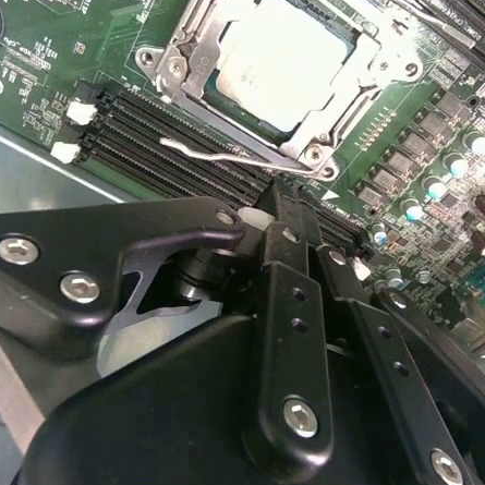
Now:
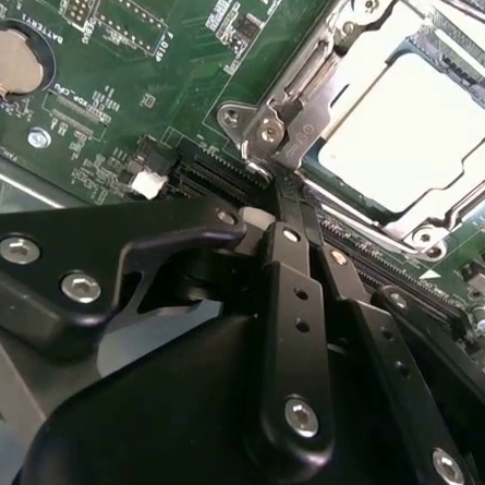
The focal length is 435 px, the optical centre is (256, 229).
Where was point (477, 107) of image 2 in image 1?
[332, 36]
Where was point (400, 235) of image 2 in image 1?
[295, 155]
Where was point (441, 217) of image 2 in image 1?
[326, 137]
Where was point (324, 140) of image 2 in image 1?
[218, 70]
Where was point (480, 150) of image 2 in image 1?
[342, 73]
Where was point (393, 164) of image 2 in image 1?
[276, 88]
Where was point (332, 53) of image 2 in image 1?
out of view
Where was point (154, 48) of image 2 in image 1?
[80, 3]
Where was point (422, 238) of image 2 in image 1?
[312, 156]
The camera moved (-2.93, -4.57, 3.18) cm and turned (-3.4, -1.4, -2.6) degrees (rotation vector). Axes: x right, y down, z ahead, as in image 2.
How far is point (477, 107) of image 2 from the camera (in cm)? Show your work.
Same point in image 1: (332, 36)
Lens distortion: small
Corrected for the turn = (332, 36) rotated by (3.4, 1.4, 2.6) degrees = (355, 7)
Disparity in x = 355 - 477 = -122 px
Pixels from centre = 355 - 256 = 99 px
Depth = (focal length * move right - pixels from centre * move ahead) / disparity = (435 * (-2.93) - 99 * 3.18) / (-122) = (-1274.55 - 314.82) / (-122) = -1589.37 / (-122) = 13.0 cm
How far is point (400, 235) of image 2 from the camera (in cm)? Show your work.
Same point in image 1: (295, 155)
Lens distortion: small
Corrected for the turn = (295, 155) rotated by (3.4, 1.4, 2.6) degrees = (310, 130)
Disparity in y = 130 - 235 = -105 px
Pixels from centre = 130 - 229 = -99 px
Depth = (focal length * move down - pixels from centre * move ahead) / disparity = (435 * (-4.57) - (-99) * 3.18) / (-105) = (-1987.95 - (-314.82)) / (-105) = -1673.13 / (-105) = 15.9 cm
